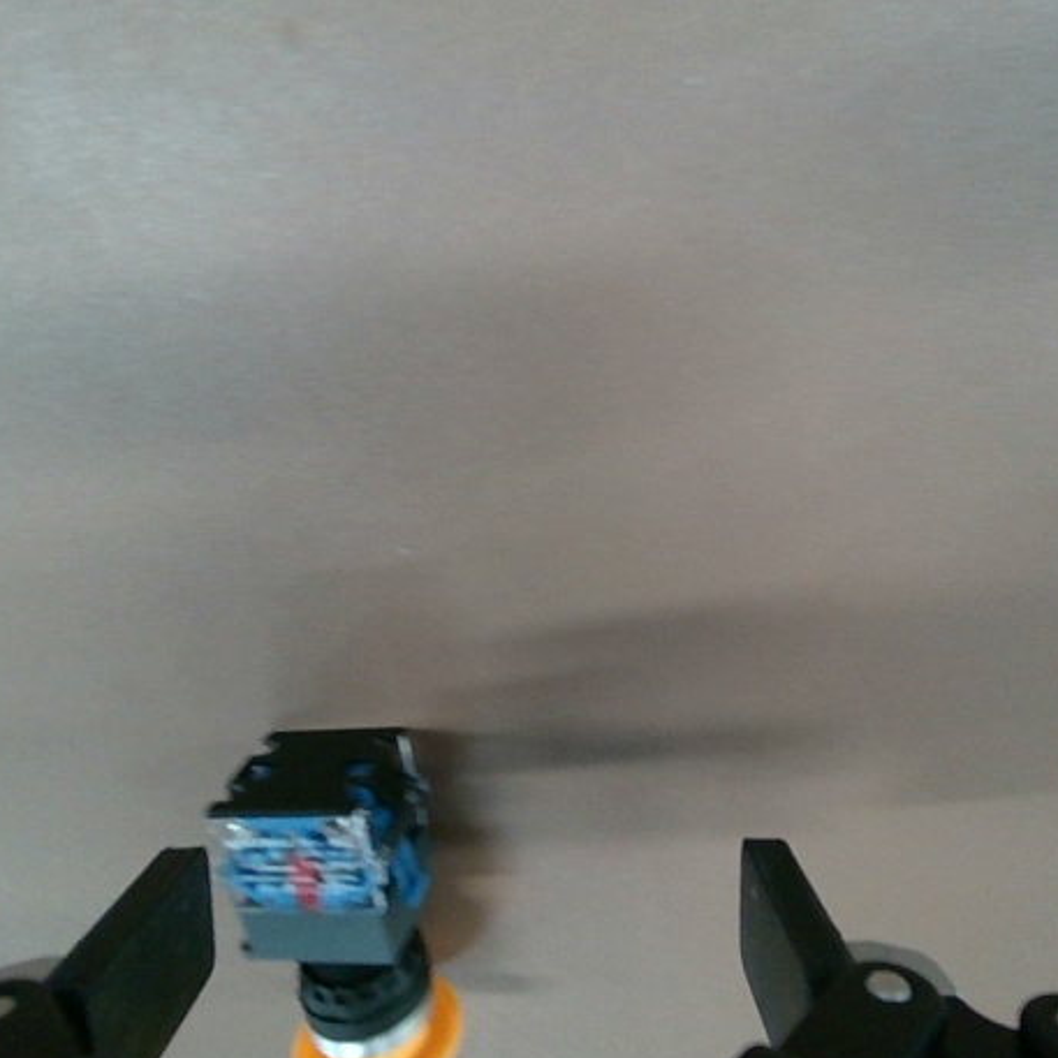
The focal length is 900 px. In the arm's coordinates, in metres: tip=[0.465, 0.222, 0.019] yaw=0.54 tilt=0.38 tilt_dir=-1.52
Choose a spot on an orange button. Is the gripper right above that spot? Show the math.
Orange button: at (339, 873)
Where the gripper would land: (512, 764)
Gap right in the picture ~ -0.026 m
Gap up in the picture ~ -0.002 m
Picture right, in the arm's axes = (cos(yaw), sin(yaw)) = (cos(0.54), sin(0.54)) = (0.858, 0.514)
Picture up, in the arm's axes = (-sin(yaw), cos(yaw)) = (-0.514, 0.858)
Move = gap right * picture right + gap up * picture up = -0.026 * (0.858, 0.514) + (-0.002) * (-0.514, 0.858) = (-0.021, -0.015) m
Target = tip + move = (0.465, 0.222) + (-0.021, -0.015) = (0.444, 0.207) m
Length of the move = sqrt((-0.021)**2 + (-0.015)**2) = 0.026 m
Lined up (within 0.02 m)? 0.026 >= 0.02, so no
